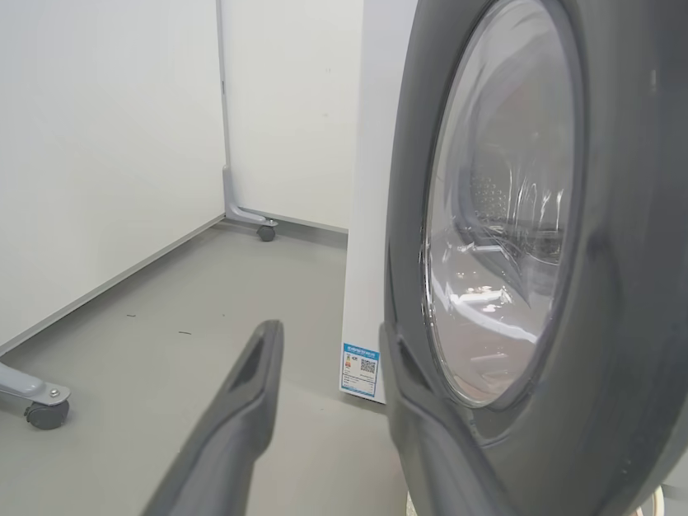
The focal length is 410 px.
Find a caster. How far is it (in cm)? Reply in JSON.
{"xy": [46, 417], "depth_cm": 54.9}
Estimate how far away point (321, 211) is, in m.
1.20
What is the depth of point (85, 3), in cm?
71.5
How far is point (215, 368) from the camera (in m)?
0.70
